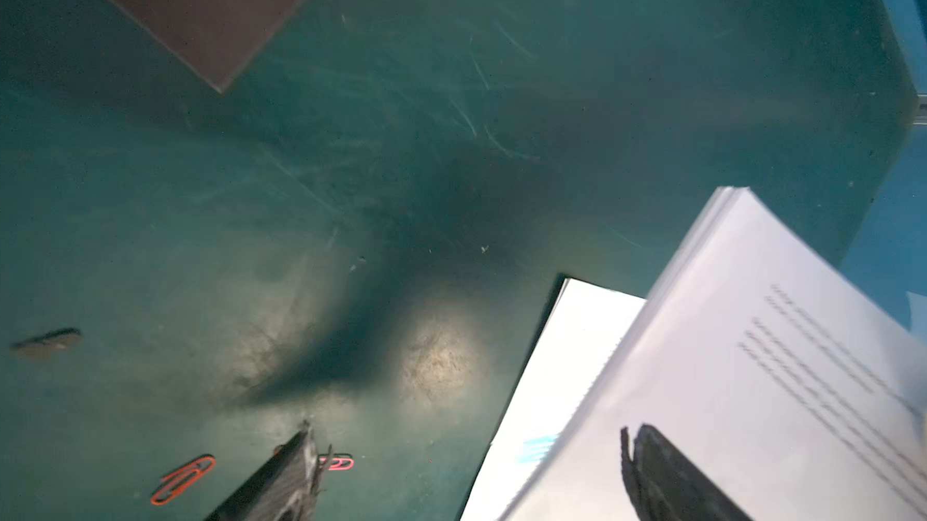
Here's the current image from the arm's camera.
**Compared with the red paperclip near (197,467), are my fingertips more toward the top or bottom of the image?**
Top

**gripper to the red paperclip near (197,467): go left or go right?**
Left

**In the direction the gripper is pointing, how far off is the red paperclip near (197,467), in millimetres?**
41 millimetres

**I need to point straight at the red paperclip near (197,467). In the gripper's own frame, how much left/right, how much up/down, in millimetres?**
136 millimetres to the left and 81 millimetres down

